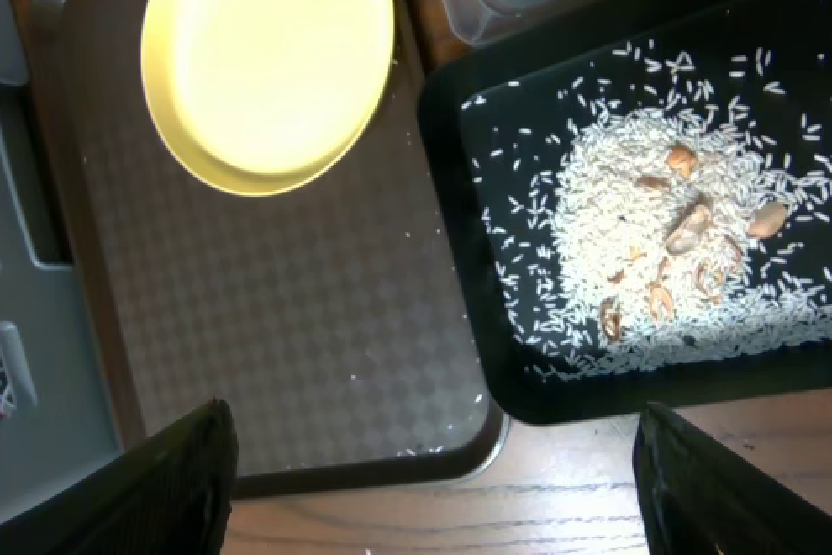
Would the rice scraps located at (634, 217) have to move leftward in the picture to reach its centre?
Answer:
yes
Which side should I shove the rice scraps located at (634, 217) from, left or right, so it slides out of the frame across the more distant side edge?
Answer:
right
